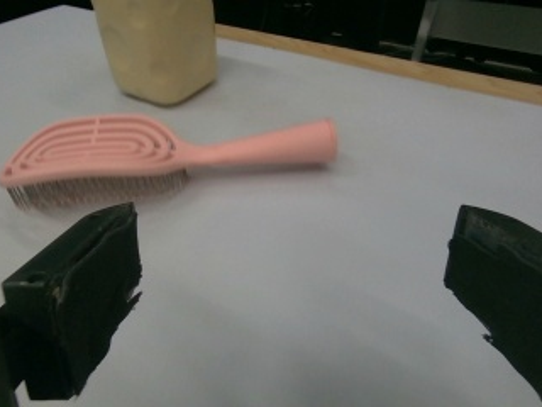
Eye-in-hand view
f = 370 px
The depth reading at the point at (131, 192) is 247 millimetres.
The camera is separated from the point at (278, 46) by 500 millimetres.
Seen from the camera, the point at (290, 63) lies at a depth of 413 millimetres.
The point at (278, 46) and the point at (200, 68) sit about 198 millimetres from each other.
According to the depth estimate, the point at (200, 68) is 339 millimetres from the camera.
